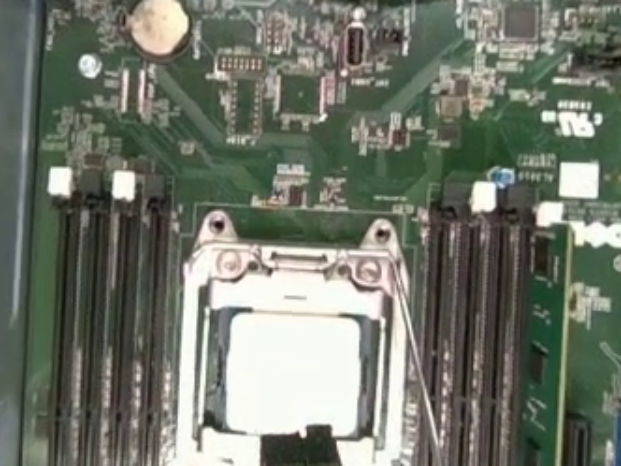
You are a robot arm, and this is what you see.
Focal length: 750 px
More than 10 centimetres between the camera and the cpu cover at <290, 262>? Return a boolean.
True
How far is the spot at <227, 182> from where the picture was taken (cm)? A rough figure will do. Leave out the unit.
25
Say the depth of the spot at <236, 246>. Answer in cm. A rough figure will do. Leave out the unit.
25
